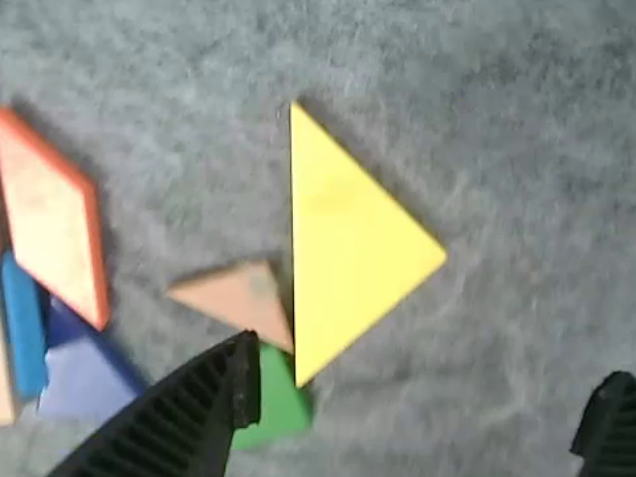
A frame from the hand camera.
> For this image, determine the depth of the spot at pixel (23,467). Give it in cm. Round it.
23 centimeters
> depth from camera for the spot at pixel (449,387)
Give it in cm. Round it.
22 centimeters
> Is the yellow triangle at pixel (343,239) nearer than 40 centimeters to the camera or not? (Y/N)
Y
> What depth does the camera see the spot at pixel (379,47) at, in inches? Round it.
7 inches
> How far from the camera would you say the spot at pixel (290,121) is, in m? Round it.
0.19 meters
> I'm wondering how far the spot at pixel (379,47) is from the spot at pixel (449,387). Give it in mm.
122 millimeters
